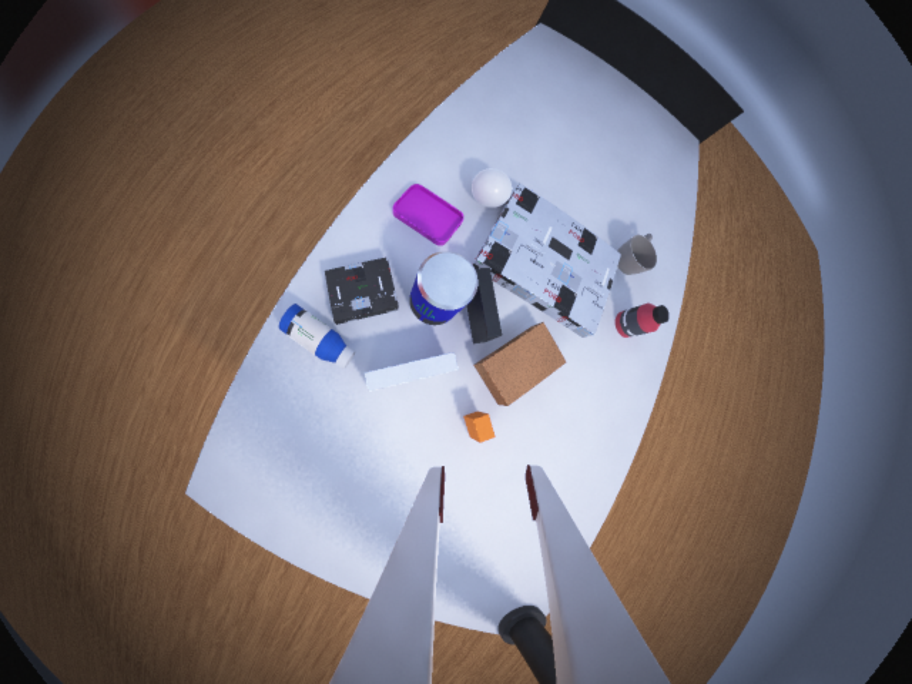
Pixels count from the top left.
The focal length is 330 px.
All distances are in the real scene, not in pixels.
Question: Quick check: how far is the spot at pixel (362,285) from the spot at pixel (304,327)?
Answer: about 10 cm

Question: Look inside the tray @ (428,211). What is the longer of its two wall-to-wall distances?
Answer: about 10 cm

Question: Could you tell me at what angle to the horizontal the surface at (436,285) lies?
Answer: about 0 degrees

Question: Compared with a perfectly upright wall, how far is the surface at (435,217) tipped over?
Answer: about 90 degrees

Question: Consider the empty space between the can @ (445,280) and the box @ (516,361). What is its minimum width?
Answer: about 7 cm

